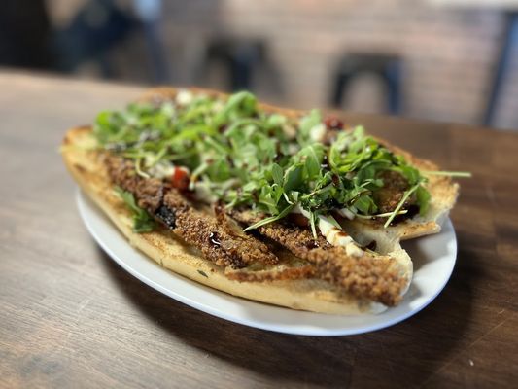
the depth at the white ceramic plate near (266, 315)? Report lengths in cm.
roughly 37.2 centimeters
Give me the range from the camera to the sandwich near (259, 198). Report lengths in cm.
roughly 42.2 centimeters
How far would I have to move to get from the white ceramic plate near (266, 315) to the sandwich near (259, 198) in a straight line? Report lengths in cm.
roughly 8.1 centimeters
